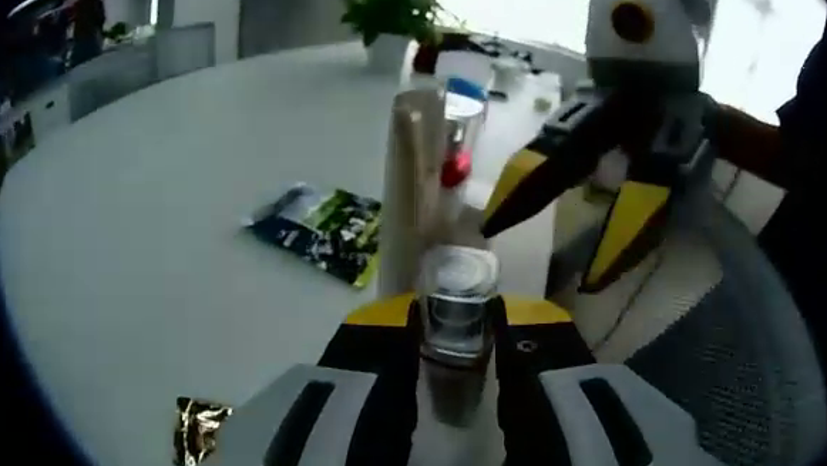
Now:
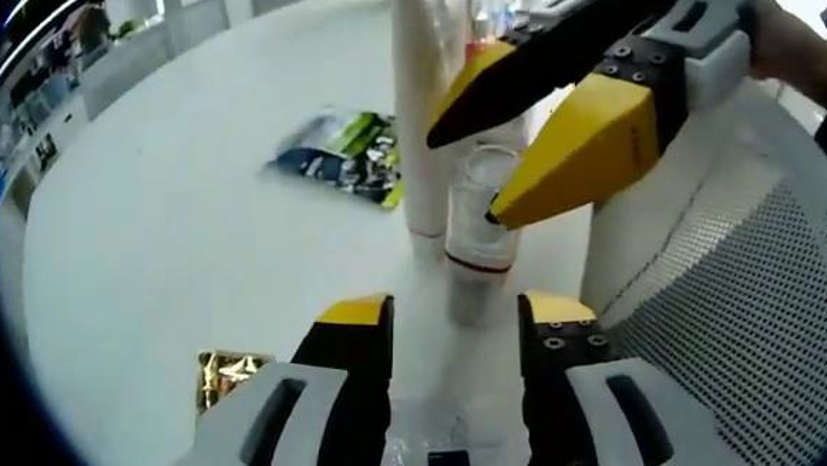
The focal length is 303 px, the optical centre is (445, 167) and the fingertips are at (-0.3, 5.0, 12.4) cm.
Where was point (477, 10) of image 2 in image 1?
[455, 130]
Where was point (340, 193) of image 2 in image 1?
[315, 268]
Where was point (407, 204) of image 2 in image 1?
[380, 289]
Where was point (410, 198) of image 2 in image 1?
[384, 284]
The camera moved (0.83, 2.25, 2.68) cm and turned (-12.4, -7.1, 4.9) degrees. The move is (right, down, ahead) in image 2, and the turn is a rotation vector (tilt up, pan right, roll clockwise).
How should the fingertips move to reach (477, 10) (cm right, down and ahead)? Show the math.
Same point in image 1: (455, 130)
Lens distortion: too large to triangulate
Estimated depth ≈ 14.2 cm
Right of the camera ≈ 1.7 cm
Down from the camera ≈ -8.2 cm
From the fingertips = (right, down, depth) − fingertips = (1.7, -8.2, 14.2) − (-0.3, 5.0, 12.4) = (2.0, -13.2, 1.8) cm
Is that point where the fingertips would close? no
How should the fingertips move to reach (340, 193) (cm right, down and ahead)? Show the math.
Same point in image 1: (315, 268)
Lens distortion: too large to triangulate
Estimated depth ≈ 24.8 cm
Right of the camera ≈ -8.9 cm
Down from the camera ≈ 2.2 cm
From the fingertips = (right, down, depth) − fingertips = (-8.9, 2.2, 24.8) − (-0.3, 5.0, 12.4) = (-8.6, -2.8, 12.4) cm
Is that point where the fingertips would close? no
